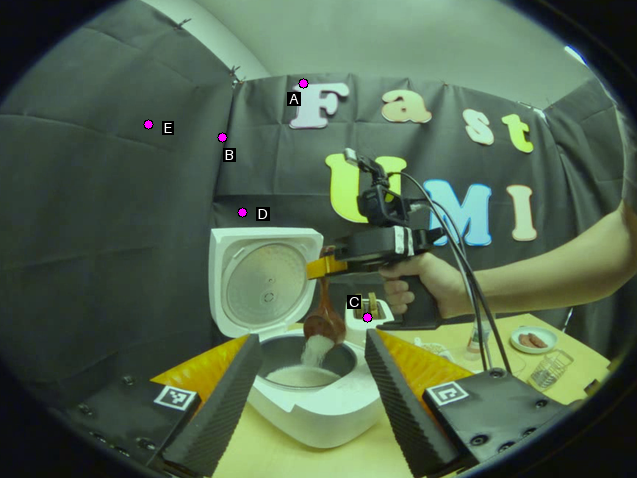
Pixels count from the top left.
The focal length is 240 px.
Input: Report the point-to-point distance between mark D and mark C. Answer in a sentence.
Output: The distance separating mark D and mark C is roughly 72.3 centimetres.
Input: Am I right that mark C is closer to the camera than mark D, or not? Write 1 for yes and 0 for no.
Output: 1
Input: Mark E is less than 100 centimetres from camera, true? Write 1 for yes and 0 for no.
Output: 1
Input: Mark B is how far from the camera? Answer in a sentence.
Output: Mark B appears at a camera distance of 99.3 centimetres.
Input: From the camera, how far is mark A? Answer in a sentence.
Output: Mark A has a depth from the camera of 98.6 centimetres.
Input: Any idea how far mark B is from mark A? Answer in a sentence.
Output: The vector from mark B to mark A has a length of 54.6 centimetres.
